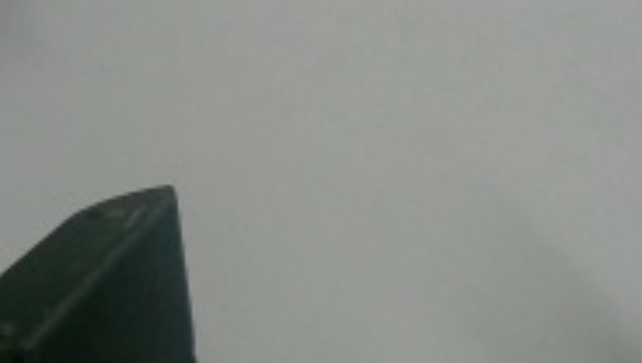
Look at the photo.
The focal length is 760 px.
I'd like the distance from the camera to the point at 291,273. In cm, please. It's roughly 18.6 centimeters from the lens.
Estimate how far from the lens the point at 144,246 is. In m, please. I'd estimate 0.093 meters.
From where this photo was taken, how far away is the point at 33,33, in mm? Estimated at 296 millimeters.
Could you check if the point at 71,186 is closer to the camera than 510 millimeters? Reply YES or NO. YES
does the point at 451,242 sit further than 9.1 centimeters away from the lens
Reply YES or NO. YES
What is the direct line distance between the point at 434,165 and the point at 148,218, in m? 0.104 meters or so.
